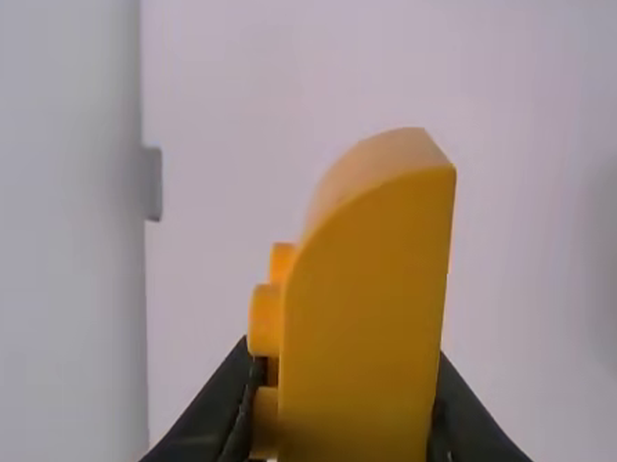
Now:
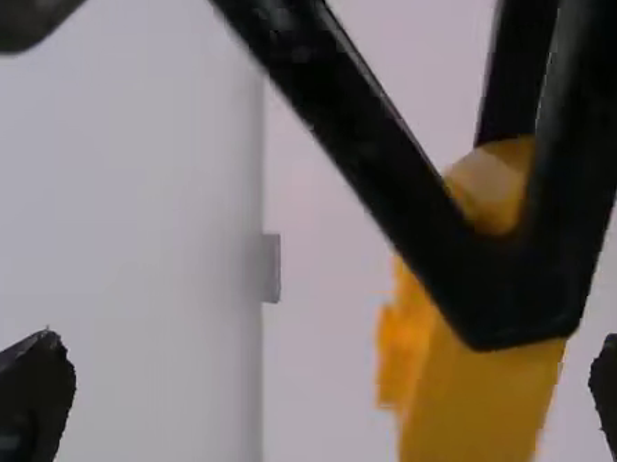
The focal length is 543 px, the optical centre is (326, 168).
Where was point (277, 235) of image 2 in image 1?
[158, 150]
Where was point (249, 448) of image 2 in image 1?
[133, 366]
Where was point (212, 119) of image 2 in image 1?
[77, 12]
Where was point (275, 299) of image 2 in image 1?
[158, 217]
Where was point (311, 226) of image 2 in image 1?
[196, 142]
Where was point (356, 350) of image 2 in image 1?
[243, 276]
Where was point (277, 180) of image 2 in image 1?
[157, 87]
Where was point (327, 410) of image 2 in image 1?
[213, 333]
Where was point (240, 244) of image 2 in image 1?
[116, 156]
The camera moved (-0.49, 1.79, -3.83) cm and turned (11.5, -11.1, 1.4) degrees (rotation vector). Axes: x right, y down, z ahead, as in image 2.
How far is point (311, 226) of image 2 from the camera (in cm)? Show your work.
Same point in image 1: (196, 142)
Lens distortion: small
Without the rotation = (196, 142) rotated by (-11.5, 11.1, -1.4) degrees = (304, 253)
Shift in y = 253 − 226 = 27 px
Pixels from centre = 253 − 168 = 85 px
Depth = (focal length × move down − pixels from centre × move ahead) / shift = (543 × 1.79 − 85 × (-3.83)) / 27 = (971.97 − (-325.55)) / 27 = 1297.52 / 27 = 48.1 cm
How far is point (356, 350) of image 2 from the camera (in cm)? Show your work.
Same point in image 1: (243, 276)
Lens distortion: small
Without the rotation = (243, 276) rotated by (-11.5, 11.1, -1.4) degrees = (352, 395)
Shift in y = 395 − 350 = 45 px
Pixels from centre = 395 − 168 = 227 px
Depth = (focal length × move down − pixels from centre × move ahead) / shift = (543 × 1.79 − 227 × (-3.83)) / 45 = (971.97 − (-869.41)) / 45 = 1841.38 / 45 = 40.9 cm
